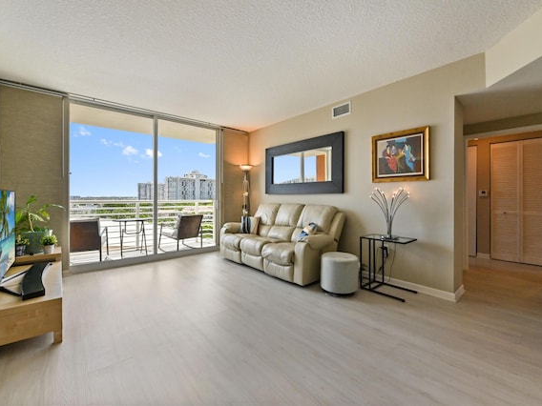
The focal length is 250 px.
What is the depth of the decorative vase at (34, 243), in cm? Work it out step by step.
Edge pixels: (21, 233), (52, 233)
Actual size ~ 35.6 cm
Apparent size = 52 - 21 = 31 px
Distance = focal length * actual size / apparent size = 250 * 35.6 / 31 = 287.1 cm
